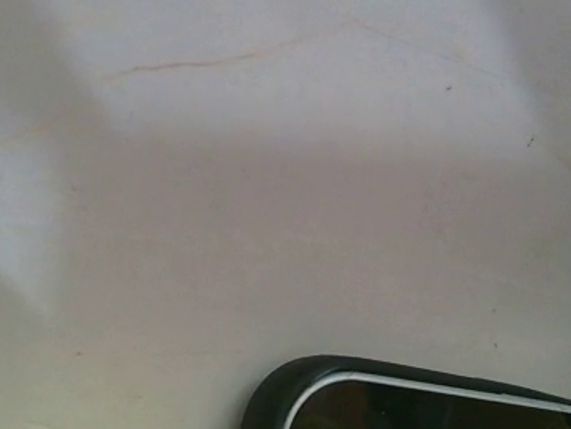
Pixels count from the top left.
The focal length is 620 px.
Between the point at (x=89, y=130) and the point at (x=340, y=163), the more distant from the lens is the point at (x=340, y=163).
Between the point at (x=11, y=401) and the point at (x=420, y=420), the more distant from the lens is the point at (x=420, y=420).
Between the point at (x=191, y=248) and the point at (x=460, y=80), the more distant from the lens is the point at (x=460, y=80).
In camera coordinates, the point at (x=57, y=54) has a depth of 0.097 metres.
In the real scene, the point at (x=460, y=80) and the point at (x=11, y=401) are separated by 0.114 metres, point to point.
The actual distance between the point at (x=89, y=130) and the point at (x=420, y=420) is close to 0.077 metres.
